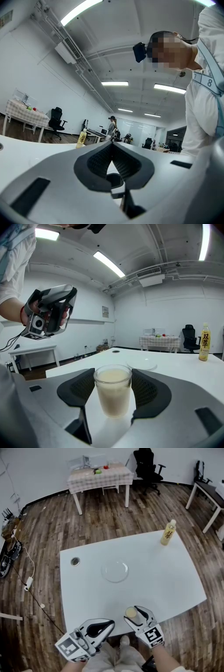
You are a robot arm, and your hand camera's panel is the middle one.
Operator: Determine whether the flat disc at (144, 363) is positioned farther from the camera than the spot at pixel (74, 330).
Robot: no
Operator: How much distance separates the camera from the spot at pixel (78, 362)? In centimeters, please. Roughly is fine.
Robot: 39 centimeters
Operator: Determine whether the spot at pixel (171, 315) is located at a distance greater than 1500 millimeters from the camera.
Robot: yes
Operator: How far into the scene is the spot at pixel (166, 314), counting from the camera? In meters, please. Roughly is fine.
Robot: 2.15 meters
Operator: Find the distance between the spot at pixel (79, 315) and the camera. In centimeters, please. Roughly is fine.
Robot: 229 centimeters
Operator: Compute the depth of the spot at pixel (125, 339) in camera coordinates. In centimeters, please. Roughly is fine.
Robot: 349 centimeters
